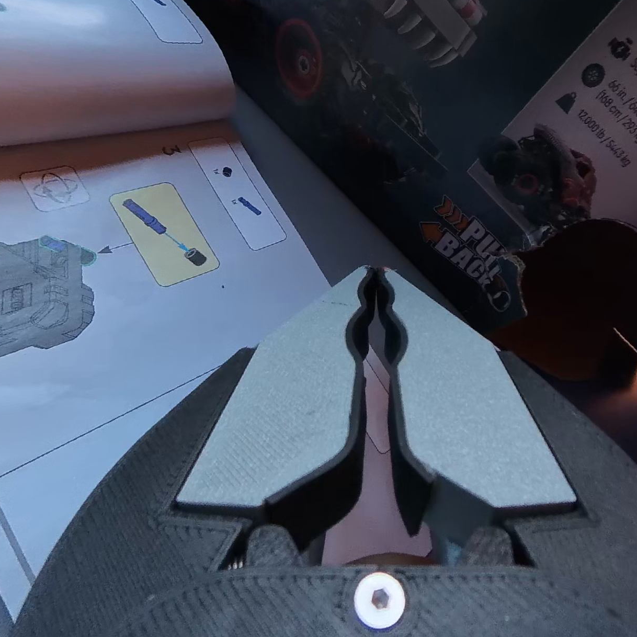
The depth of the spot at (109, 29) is 0.16m.
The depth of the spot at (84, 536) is 0.07m.
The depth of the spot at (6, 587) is 0.12m.
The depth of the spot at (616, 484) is 0.06m.
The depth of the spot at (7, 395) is 0.13m.
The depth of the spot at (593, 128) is 0.11m.
